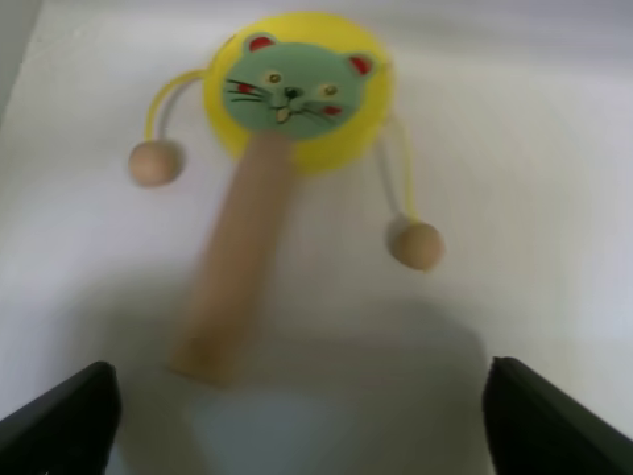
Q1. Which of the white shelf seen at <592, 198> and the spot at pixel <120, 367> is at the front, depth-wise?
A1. spot at pixel <120, 367>

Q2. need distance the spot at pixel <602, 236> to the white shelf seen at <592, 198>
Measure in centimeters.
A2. 1.2

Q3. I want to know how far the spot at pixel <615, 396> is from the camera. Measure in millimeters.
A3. 119

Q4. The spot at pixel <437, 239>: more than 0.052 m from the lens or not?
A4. Yes

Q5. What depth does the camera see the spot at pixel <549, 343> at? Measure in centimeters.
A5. 12.0

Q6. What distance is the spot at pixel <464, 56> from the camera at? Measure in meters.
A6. 0.141

